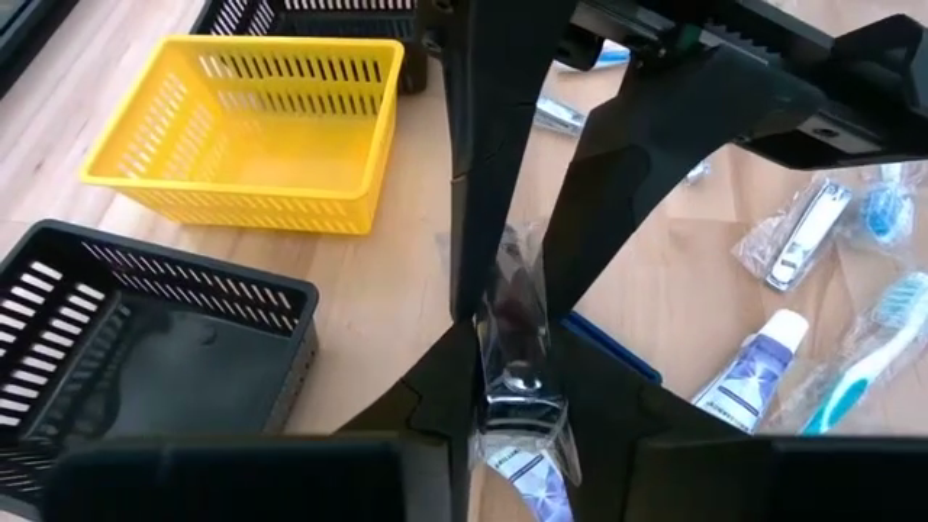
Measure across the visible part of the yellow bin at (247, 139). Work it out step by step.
Physical span ≈ 11.2 cm
Edge pixels: (235, 224), (247, 36)
Apparent span = √((247 − 235)² + (224 − 36)²) = 188 px
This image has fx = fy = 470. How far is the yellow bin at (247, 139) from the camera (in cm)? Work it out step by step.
Distance = focal length × physical span ÷ apparent span = 470 × 11.2 ÷ 188 = 28.0 cm
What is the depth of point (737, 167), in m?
0.28
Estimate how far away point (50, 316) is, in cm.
23.4
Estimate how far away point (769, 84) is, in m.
0.10
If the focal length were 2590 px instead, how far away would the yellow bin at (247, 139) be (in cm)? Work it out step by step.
Distance = focal length × physical span ÷ apparent span = 2590 × 11.2 ÷ 188 = 154.3 cm
